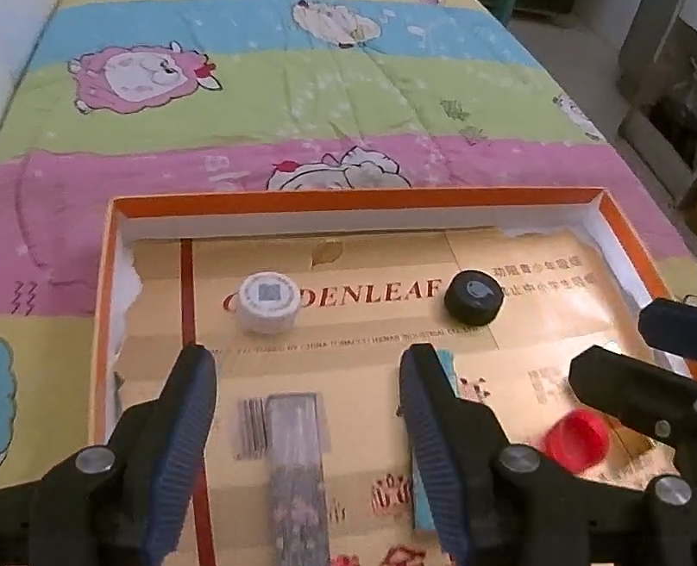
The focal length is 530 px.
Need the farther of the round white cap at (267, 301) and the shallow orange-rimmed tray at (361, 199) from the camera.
The shallow orange-rimmed tray

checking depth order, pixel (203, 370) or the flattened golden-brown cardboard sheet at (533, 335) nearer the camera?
Pixel (203, 370)

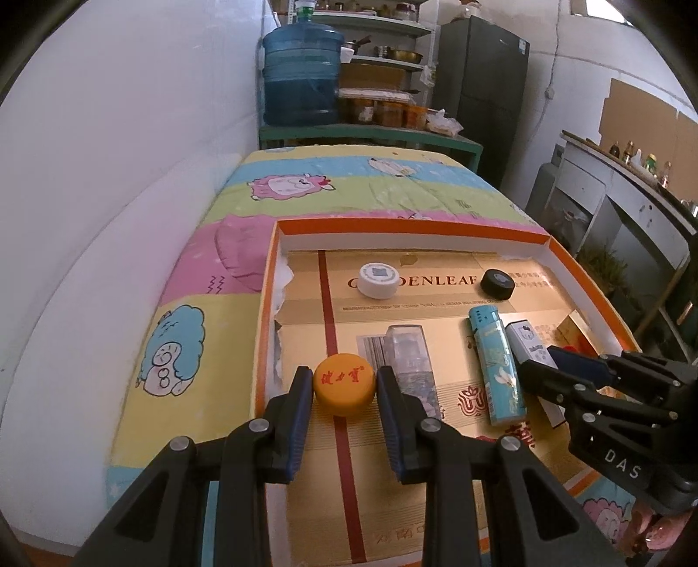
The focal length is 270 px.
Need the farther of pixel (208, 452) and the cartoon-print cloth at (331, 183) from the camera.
The cartoon-print cloth at (331, 183)

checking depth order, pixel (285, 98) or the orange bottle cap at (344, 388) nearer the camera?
The orange bottle cap at (344, 388)

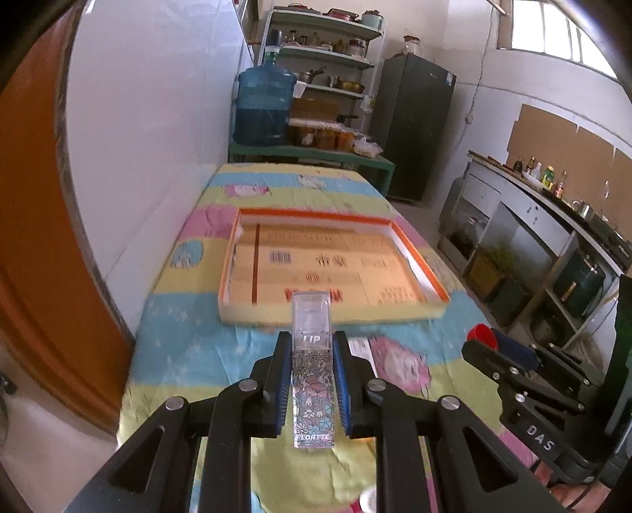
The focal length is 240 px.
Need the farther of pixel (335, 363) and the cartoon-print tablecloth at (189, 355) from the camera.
The cartoon-print tablecloth at (189, 355)

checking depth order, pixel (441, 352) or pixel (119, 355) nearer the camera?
Pixel (119, 355)

